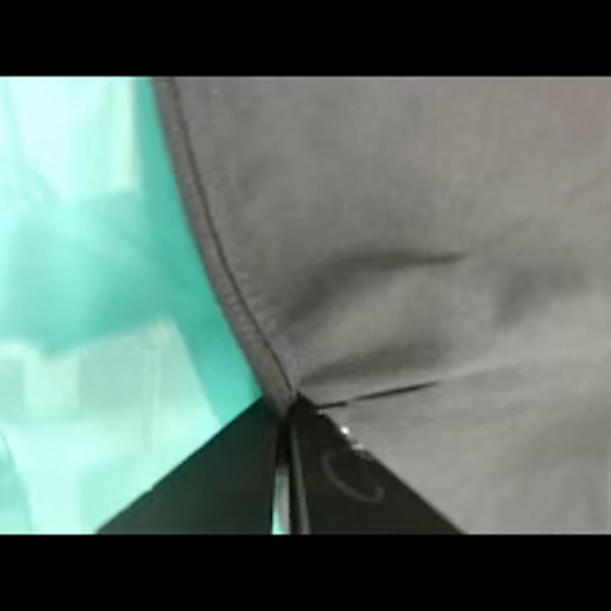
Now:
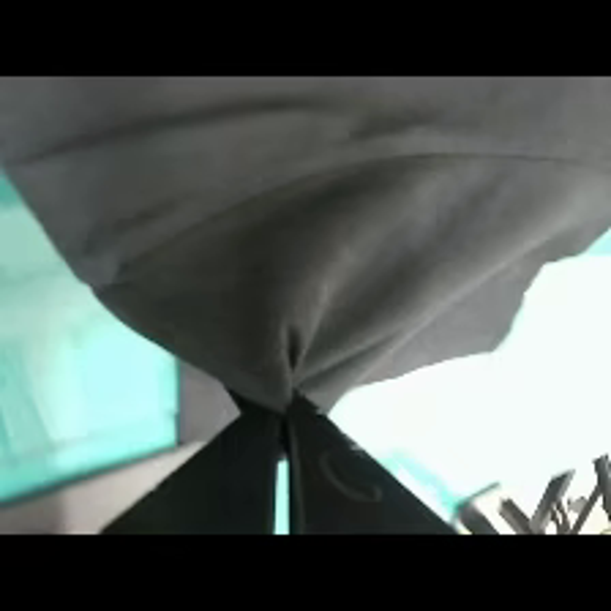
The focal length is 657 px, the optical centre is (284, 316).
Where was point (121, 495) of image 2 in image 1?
out of view
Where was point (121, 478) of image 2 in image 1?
out of view
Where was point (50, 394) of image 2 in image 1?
out of view
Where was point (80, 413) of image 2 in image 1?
out of view
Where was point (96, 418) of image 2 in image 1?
out of view
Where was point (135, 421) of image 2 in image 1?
out of view
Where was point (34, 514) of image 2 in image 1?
out of view
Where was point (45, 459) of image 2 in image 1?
out of view
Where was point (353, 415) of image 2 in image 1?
out of view
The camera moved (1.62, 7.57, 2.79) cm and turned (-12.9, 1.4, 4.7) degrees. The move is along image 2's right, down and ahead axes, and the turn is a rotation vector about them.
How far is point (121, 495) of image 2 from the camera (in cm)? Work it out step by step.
In image 1: out of view, so can't triangulate
Estimated depth: about 29.2 cm
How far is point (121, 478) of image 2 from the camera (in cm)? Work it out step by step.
In image 1: out of view, so can't triangulate
Estimated depth: about 28.8 cm
